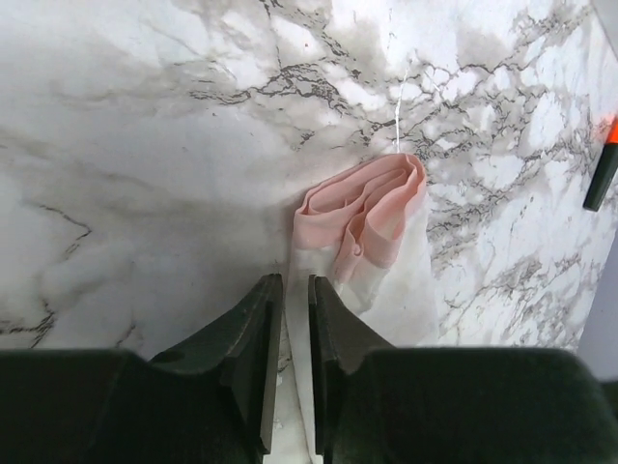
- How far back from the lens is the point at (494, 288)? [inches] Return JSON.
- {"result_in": 12.5}
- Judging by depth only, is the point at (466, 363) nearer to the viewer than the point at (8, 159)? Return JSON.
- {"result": true}
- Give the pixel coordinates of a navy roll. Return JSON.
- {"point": null}
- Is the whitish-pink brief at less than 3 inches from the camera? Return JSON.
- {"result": false}
